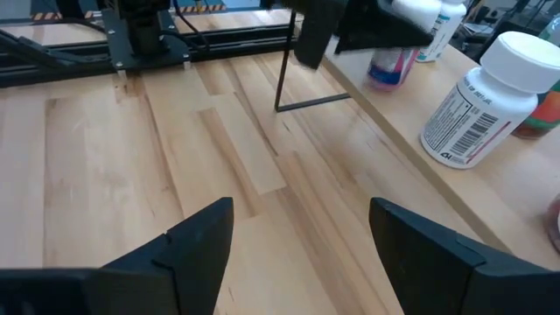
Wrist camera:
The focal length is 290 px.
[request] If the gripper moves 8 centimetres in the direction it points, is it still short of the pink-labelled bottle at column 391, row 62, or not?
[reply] Yes.
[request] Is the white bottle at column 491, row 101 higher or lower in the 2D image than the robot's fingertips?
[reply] Higher.
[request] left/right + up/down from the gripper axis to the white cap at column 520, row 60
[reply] Right: 13.4 centimetres and up: 5.1 centimetres.
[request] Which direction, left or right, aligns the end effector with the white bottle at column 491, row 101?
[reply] Right.
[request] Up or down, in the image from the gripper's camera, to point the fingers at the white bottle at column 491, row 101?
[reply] Up.
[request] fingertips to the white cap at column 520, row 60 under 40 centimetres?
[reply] Yes.
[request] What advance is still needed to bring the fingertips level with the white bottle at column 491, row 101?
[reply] Approximately 9.1 centimetres.
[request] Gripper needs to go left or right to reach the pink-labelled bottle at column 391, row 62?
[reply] Right.
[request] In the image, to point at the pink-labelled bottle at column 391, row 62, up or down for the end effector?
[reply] Up.
